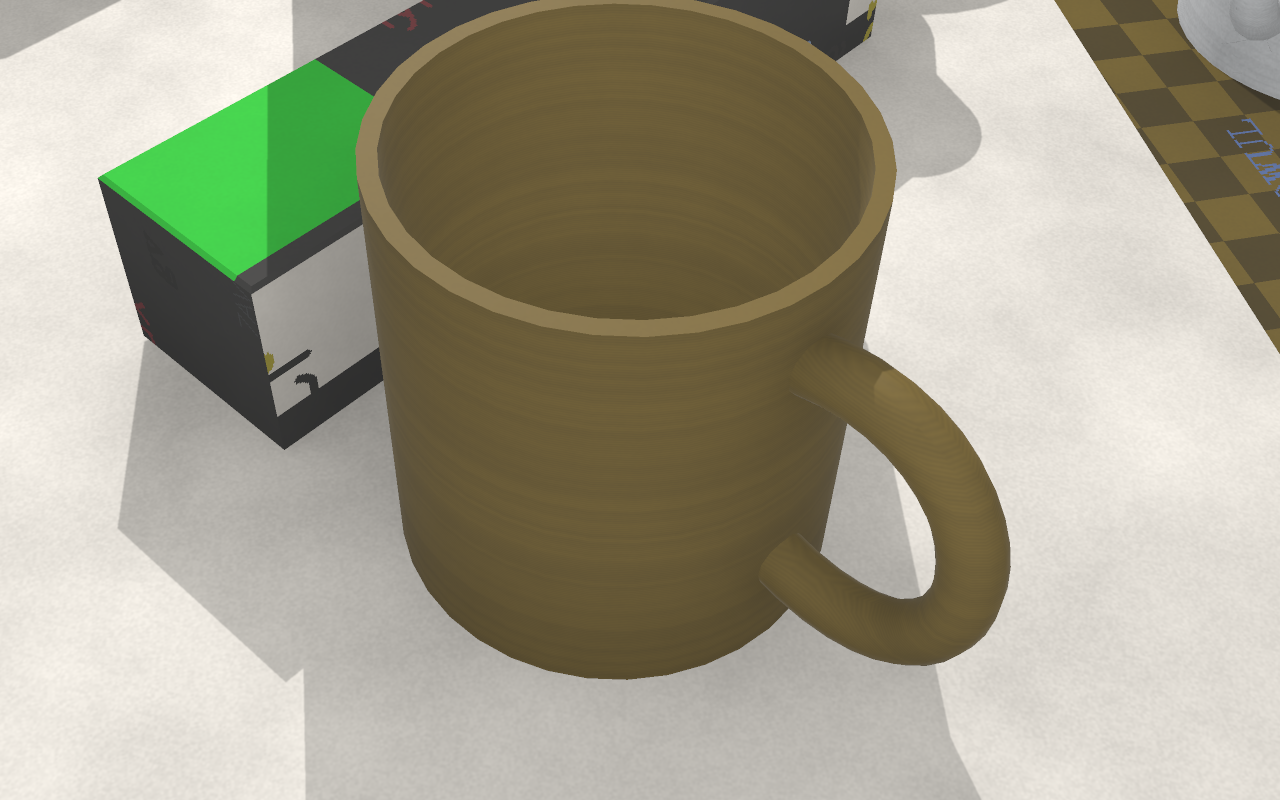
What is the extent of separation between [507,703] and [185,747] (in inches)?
2.00

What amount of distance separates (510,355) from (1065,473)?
13.0 centimetres

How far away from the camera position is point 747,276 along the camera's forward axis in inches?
10.75

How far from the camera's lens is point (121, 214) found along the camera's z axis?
27.1 cm

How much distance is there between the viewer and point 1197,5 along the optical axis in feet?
1.234

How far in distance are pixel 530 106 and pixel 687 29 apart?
1.14 inches

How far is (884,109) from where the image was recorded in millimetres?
357

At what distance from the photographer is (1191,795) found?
241mm

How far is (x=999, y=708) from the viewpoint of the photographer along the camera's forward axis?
0.250 m

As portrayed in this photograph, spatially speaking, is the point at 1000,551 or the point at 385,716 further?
the point at 385,716

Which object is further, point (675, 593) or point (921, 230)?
point (921, 230)

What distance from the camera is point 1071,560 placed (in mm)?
271

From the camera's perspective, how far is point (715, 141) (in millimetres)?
257

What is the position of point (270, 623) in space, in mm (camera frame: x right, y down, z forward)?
(-62, 38, 257)

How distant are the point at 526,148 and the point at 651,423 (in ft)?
0.238

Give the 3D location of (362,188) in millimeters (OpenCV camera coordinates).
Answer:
(-38, -29, 209)

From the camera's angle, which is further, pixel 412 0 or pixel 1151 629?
pixel 412 0
